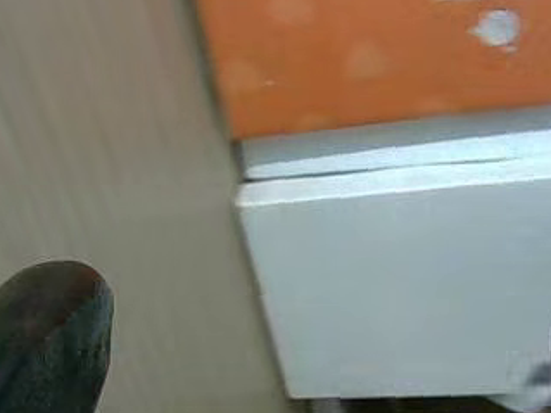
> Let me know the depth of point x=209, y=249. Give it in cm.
The distance between the lens and point x=209, y=249 is 36.6 cm.
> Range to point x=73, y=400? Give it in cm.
Point x=73, y=400 lies at roughly 8.3 cm from the camera.
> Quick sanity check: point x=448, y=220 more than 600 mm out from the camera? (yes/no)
no
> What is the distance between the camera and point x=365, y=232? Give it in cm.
From the viewpoint of this photo, point x=365, y=232 is 38.3 cm away.
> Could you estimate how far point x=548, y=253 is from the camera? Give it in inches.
Point x=548, y=253 has a depth from the camera of 14.4 in.
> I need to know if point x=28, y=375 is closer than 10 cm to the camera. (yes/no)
yes
